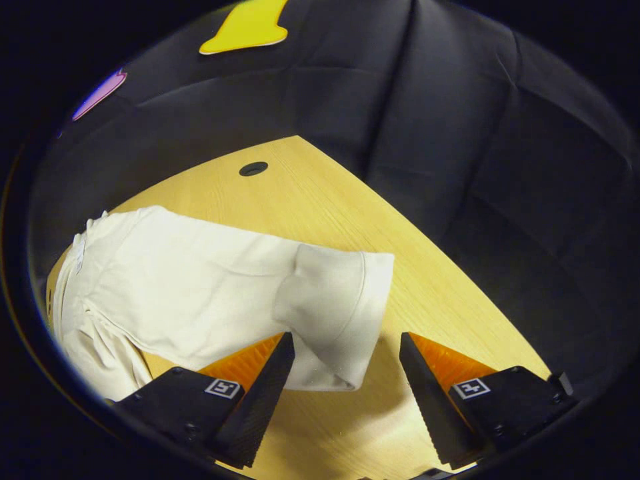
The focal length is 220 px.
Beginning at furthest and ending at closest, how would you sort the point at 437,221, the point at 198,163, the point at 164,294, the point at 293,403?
the point at 437,221 > the point at 198,163 > the point at 164,294 > the point at 293,403

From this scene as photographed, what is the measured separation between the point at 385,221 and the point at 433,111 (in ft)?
1.179

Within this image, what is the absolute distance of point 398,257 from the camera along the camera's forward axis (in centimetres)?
20.5

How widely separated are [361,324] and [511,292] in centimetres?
51.5

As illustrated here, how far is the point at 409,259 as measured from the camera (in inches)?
7.97

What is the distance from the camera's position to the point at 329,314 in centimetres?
16.1

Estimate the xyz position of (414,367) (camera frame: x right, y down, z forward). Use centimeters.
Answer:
(5.3, 8.4, 9.5)

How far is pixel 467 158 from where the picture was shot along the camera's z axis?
36.2 cm

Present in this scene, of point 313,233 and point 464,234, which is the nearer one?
point 313,233

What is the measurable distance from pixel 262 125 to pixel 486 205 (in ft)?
1.837

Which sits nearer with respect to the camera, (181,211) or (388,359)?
(388,359)

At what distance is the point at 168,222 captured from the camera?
273 millimetres

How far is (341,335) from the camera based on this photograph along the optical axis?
0.488ft

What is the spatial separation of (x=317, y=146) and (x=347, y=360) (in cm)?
54.2

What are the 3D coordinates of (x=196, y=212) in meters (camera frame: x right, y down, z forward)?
(-0.196, -0.050, 0.295)

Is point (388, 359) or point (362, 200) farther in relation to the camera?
point (362, 200)

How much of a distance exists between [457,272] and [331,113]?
488mm

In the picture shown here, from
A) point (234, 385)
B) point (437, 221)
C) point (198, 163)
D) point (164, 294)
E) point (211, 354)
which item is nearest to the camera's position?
point (234, 385)

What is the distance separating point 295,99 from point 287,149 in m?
0.154

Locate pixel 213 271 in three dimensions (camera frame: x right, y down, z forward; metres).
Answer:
(-0.115, 0.037, 0.208)

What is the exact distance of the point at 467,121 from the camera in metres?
0.312

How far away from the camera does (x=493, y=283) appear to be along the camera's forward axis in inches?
16.47

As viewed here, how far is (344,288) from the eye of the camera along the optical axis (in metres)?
0.174
